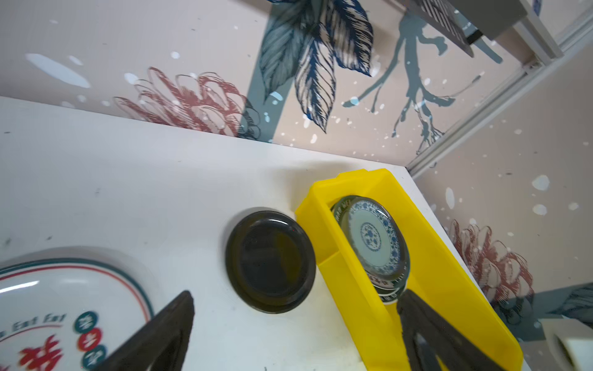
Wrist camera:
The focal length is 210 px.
For alignment with the black plate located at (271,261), is a rightward move of the end effector required? Yes or no?
No.
How far does the hand need to go straight ahead to be even with the black plate? [millimetres] Digits only.
190
